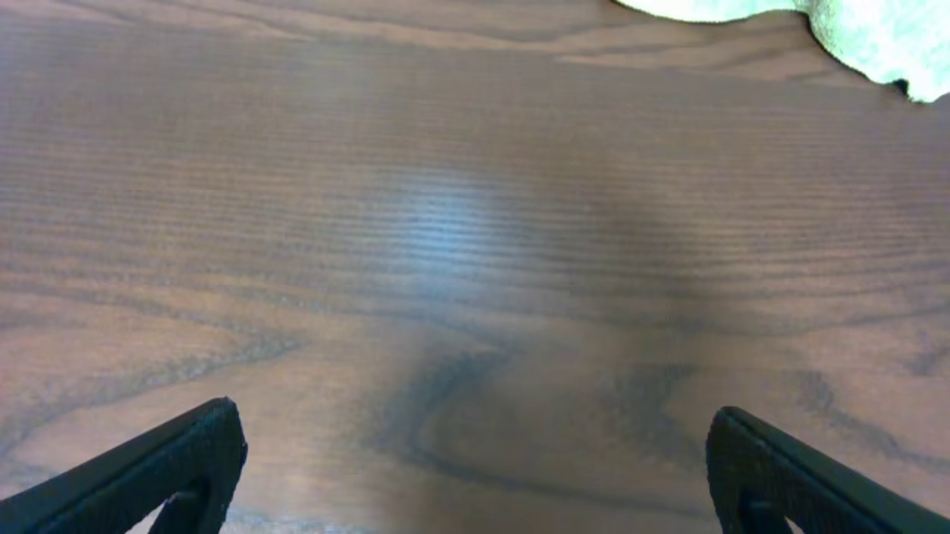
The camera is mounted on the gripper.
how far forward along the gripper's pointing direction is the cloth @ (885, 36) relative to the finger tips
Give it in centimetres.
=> approximately 24.6 cm
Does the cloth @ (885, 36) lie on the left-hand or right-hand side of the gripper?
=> right
